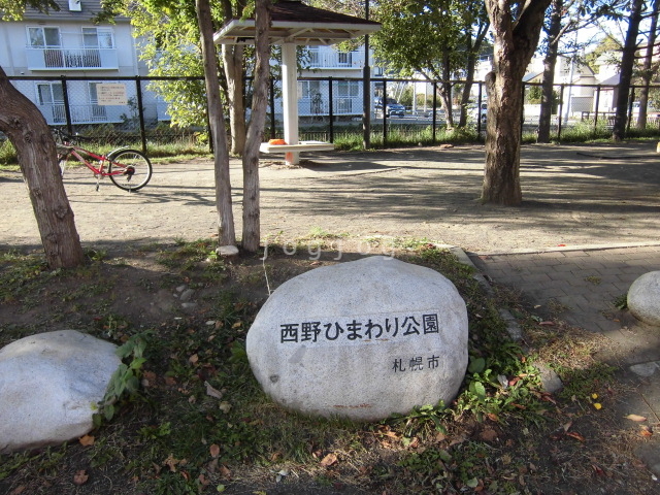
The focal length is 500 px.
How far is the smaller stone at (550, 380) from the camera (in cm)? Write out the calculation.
Edge pixels: (540, 362), (550, 394)
Actual size ~ 17.2 cm
Apparent size = sqrt((550 - 540)**2 + (394 - 362)**2) = 34 px
Distance = focal length * actual size / apparent size = 500 * 17.2 / 34 = 252.9 cm
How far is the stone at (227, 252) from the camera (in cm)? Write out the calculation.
Edge pixels: (215, 252), (239, 250)
Actual size ~ 19.3 cm
Apparent size = sqrt((239 - 215)**2 + (252 - 250)**2) = 24 px
Distance = focal length * actual size / apparent size = 500 * 19.3 / 24 = 402.1 cm
